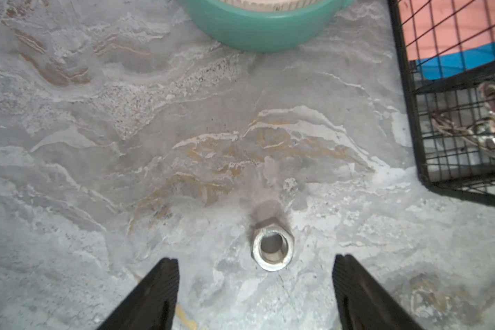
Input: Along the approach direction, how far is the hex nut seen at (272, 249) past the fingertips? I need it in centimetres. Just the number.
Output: 3.3
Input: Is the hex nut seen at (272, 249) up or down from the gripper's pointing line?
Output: down
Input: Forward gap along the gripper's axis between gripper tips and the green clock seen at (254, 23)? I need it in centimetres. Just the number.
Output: 6.9
